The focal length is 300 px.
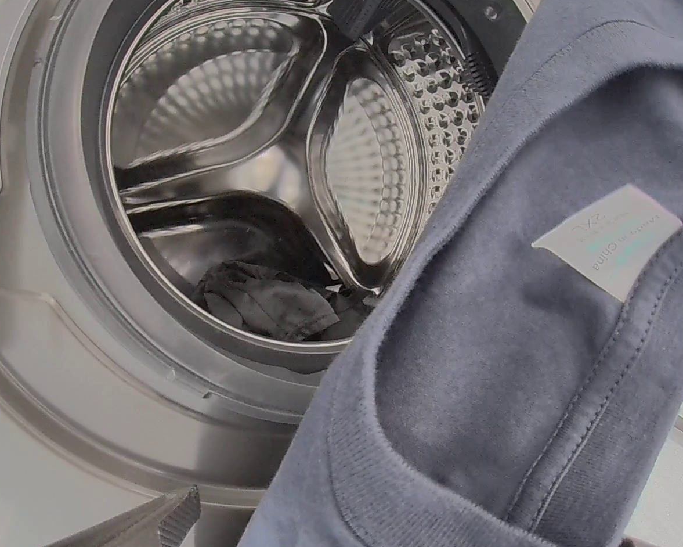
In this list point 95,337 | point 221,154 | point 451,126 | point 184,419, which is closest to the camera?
point 95,337

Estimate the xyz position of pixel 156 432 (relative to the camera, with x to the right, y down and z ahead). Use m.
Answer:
(-0.089, 0.072, 0.115)

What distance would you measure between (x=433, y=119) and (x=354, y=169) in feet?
0.48

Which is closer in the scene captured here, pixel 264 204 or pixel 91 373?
pixel 91 373

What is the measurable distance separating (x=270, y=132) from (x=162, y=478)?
0.38 metres

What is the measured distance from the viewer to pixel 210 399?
125mm

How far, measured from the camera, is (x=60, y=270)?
0.298 feet

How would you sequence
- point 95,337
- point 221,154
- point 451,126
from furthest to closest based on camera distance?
point 451,126
point 221,154
point 95,337

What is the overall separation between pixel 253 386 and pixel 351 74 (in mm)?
467

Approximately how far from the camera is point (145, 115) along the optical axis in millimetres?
327

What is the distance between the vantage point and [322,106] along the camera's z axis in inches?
15.86

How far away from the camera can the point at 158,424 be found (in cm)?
11.5

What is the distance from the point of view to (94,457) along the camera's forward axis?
98mm

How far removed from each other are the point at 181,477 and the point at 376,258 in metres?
0.43

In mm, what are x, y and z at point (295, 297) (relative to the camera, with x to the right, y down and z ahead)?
(-42, 21, 274)

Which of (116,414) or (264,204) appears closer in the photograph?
(116,414)

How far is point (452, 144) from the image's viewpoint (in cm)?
43.3

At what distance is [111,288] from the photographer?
0.10 m

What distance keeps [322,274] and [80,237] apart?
1.217 feet

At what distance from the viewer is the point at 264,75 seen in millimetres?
374

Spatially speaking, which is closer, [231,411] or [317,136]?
[231,411]

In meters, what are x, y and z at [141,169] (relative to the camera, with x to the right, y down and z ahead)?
(-0.244, -0.140, 0.334)

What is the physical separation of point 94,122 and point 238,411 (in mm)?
150
